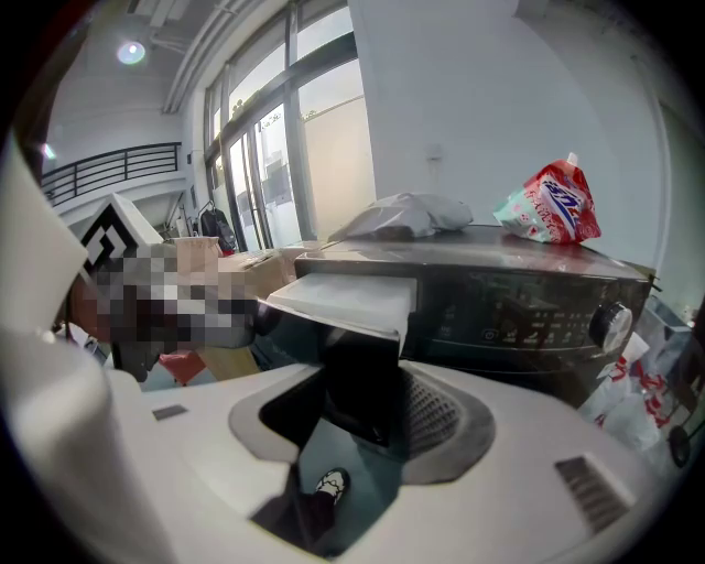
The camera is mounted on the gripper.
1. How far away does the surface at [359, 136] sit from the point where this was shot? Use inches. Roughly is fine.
about 45 in
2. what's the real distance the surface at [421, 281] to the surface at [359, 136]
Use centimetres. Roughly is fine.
about 155 cm
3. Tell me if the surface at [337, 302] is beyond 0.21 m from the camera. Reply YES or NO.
NO
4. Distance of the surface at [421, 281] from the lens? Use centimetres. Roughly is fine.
about 18 cm
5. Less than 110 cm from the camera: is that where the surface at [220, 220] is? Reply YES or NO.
NO
